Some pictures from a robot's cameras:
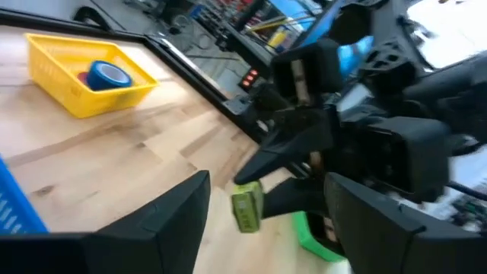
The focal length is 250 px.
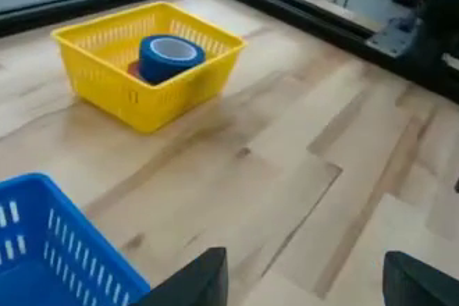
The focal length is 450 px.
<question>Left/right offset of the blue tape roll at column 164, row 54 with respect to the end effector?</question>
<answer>10.8 cm to the left.</answer>
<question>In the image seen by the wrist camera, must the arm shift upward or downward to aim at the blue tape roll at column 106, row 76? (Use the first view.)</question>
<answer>Up.</answer>
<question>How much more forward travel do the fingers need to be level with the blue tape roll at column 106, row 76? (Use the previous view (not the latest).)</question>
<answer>28.4 cm.</answer>
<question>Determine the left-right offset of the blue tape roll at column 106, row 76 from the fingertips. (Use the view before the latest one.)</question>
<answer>22.2 cm to the left.</answer>
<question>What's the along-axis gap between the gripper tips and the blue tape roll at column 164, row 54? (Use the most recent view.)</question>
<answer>35.2 cm.</answer>
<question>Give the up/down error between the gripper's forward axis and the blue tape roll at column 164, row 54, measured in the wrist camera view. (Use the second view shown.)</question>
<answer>3.1 cm up.</answer>
